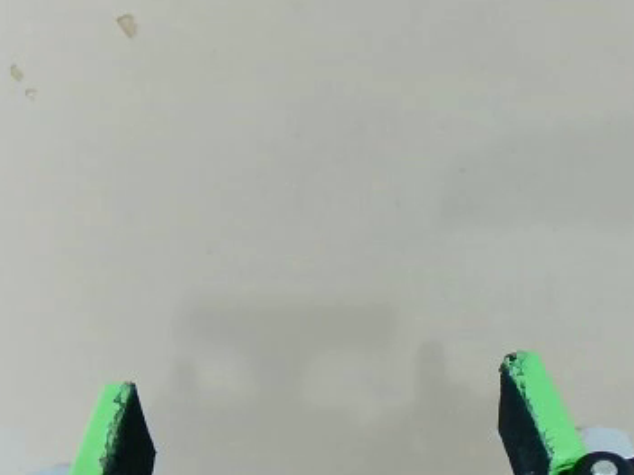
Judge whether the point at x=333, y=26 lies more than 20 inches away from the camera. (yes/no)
No

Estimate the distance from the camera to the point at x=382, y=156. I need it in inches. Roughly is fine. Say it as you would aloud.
Ten inches

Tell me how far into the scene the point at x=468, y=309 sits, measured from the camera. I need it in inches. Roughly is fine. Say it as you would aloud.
Nine inches

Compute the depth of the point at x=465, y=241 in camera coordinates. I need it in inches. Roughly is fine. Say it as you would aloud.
Ten inches

